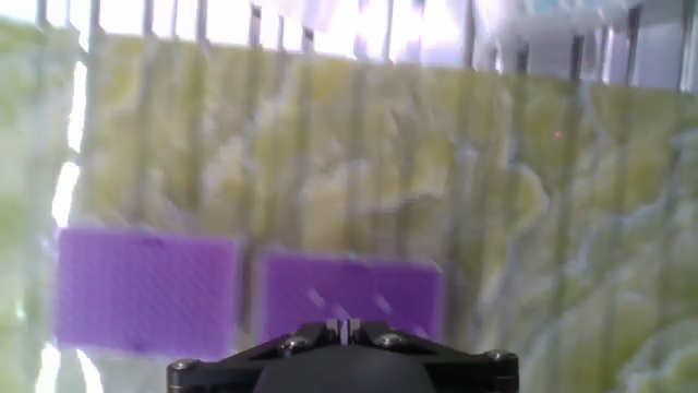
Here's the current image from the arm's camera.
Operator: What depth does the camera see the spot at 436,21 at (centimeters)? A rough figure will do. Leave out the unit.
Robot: 37
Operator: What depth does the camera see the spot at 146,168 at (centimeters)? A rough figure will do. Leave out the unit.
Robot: 37
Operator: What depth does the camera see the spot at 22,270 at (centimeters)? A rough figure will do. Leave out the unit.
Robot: 37
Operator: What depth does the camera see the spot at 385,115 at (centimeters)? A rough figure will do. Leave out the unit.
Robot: 37
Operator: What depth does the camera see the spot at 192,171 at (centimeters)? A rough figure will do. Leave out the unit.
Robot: 37
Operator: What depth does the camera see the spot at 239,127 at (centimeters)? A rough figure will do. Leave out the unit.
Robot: 37
